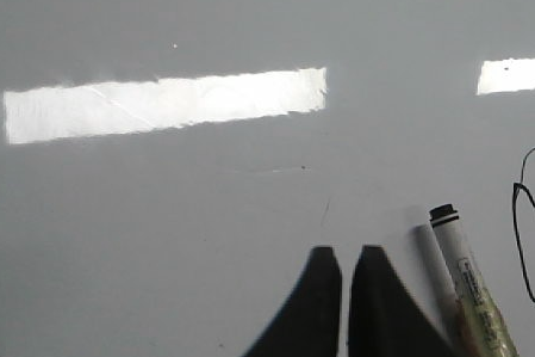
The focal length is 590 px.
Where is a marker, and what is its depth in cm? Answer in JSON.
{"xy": [487, 343], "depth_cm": 28.4}
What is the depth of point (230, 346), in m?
0.245
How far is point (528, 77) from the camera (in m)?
0.413
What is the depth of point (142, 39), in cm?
27.0
